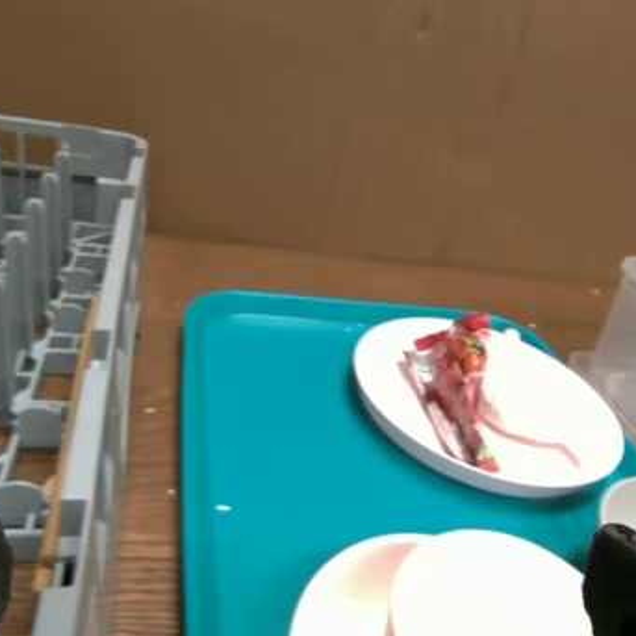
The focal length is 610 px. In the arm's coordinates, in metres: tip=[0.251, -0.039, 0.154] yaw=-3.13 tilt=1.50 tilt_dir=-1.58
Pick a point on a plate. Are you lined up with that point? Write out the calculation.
Plate: pixel (555, 410)
Where the gripper would land, going straight down: below the image
Offset right in the image ≈ 0.219 m
Offset up in the image ≈ 0.282 m
Image right, in the arm's axes = (cos(yaw), sin(yaw)) = (cos(-3.13), sin(-3.13)) = (-1.000, -0.012)
Image up, in the arm's axes = (-sin(yaw), cos(yaw)) = (0.012, -1.000)
Move = offset right * image right + offset up * image up = 0.219 * (-1.000, -0.012) + 0.282 * (0.012, -1.000) = (-0.216, -0.285) m
New position = tip + move = (0.251, -0.039) + (-0.216, -0.285) = (0.035, -0.324) m
Length of the move = sqrt((-0.216)^2 + (-0.285)^2) = 0.358 m
Lined up (within 0.02 m)? 0.358 >= 0.02, so no
